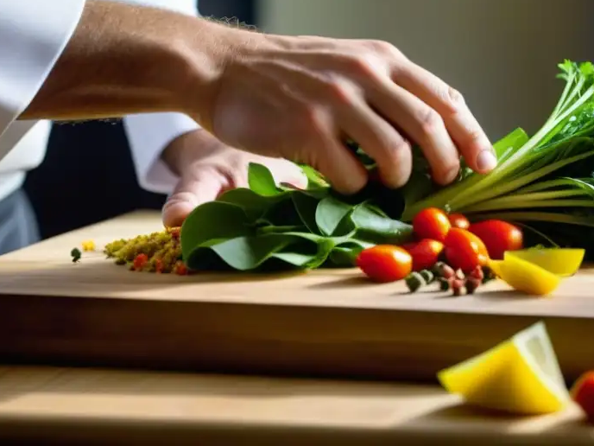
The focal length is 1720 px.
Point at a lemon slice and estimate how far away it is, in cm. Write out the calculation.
Location: (512, 376)
Opposite edges: (439, 381), (561, 371)
Apparent size = sqrt((561 - 439)^2 + (381 - 371)^2) = 122 px
Actual size: about 5.6 cm
Depth = focal length * actual size / apparent size = 1720 * 5.6 / 122 = 79.0 cm
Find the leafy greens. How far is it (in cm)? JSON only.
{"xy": [523, 188], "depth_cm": 100.9}
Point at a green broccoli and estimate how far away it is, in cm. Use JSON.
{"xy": [576, 175], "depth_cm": 100.3}
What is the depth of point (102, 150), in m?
1.80
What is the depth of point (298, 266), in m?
0.94
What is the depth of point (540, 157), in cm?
101.7
